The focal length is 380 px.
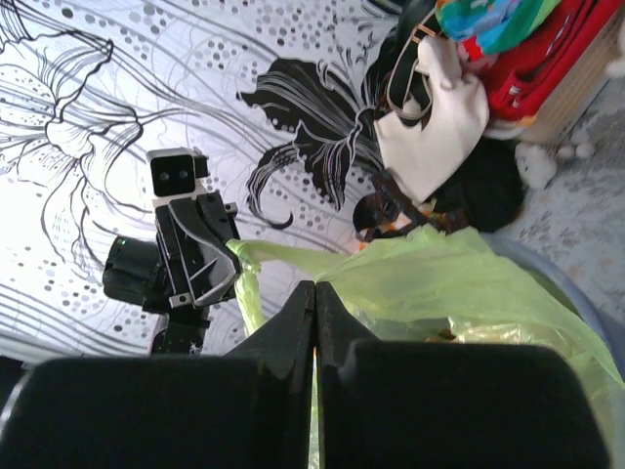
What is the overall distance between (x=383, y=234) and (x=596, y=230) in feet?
1.278

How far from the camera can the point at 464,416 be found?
0.030 m

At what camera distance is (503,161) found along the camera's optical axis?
629 millimetres

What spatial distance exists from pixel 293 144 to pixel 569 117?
1.638ft

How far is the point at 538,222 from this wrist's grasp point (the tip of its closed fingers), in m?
0.557

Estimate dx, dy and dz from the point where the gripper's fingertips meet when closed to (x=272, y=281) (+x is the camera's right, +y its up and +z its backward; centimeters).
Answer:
(-9.5, -7.9, -73.5)

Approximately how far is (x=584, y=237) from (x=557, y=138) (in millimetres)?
178

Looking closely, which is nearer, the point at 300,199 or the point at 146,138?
the point at 146,138

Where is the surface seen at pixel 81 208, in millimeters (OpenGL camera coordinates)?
(-448, 61, -725)

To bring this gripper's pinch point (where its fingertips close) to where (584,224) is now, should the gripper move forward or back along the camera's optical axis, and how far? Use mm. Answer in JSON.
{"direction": "forward", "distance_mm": 366}

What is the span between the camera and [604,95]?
57.2cm

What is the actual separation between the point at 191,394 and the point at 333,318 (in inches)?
2.81

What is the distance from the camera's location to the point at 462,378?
3.2 centimetres

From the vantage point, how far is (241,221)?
82.6 cm

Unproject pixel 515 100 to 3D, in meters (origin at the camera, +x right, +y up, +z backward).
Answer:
(0.292, 0.203, -0.546)

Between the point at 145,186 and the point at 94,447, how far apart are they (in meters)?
0.796

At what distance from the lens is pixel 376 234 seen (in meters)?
0.831

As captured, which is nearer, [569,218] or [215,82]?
[569,218]

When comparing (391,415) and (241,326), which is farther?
(241,326)

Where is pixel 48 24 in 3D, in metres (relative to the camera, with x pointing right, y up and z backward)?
(-0.453, 0.366, -0.639)

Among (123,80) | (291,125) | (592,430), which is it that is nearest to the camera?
(592,430)

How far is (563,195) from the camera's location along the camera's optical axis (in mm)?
563

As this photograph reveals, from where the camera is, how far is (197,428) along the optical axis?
0.098 feet

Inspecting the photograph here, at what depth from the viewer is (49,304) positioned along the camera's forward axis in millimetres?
751

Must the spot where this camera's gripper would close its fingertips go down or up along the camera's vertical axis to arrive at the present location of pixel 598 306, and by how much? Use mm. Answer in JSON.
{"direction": "down", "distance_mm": 62}

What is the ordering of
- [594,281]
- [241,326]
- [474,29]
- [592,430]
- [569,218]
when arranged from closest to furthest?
[592,430] < [594,281] < [569,218] < [474,29] < [241,326]
